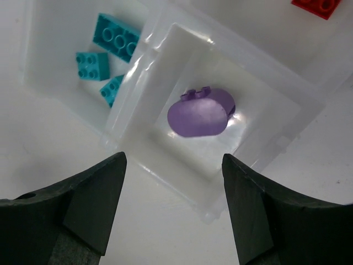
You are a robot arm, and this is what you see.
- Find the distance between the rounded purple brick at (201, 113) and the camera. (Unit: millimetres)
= 208
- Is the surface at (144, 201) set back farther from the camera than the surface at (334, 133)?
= Yes.
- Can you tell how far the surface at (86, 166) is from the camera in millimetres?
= 339
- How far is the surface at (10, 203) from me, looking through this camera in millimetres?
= 62
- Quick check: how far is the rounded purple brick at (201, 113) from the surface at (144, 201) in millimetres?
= 184
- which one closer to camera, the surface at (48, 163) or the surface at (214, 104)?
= surface at (214, 104)
